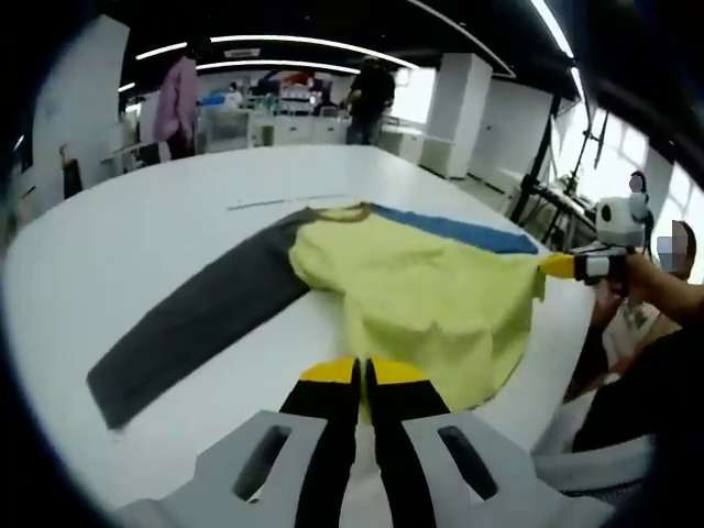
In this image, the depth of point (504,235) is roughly 502 mm.
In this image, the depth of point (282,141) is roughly 1972 mm.
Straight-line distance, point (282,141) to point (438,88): 3481 mm.
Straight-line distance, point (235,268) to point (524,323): 370 mm.
